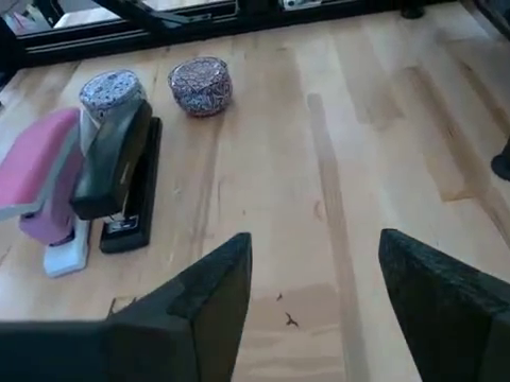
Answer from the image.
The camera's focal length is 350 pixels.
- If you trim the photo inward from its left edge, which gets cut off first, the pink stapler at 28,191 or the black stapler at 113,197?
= the pink stapler
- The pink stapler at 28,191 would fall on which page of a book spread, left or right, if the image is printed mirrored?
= right
